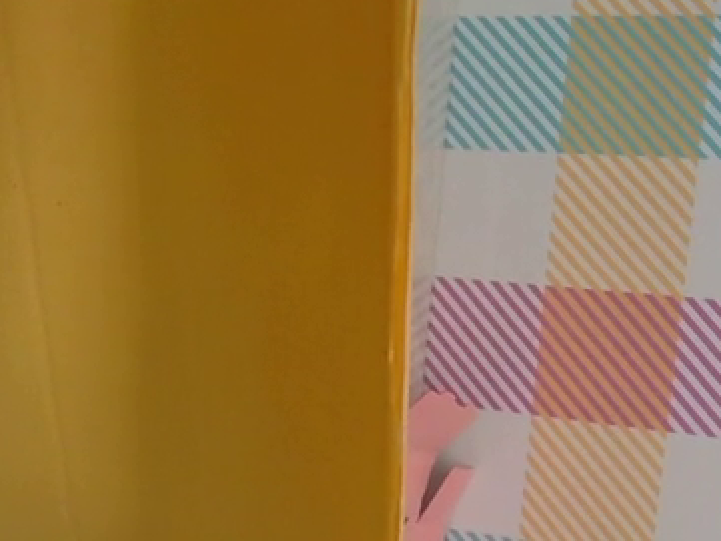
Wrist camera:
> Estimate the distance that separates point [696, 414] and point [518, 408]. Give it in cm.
11.4 centimeters
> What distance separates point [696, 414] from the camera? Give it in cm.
I'd estimate 48.9 centimeters.
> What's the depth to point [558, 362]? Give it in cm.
51.7 centimeters or so.
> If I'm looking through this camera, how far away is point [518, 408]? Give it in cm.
Maybe 52.4 centimeters.
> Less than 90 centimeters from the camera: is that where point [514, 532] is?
yes
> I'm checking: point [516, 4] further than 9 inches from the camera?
yes
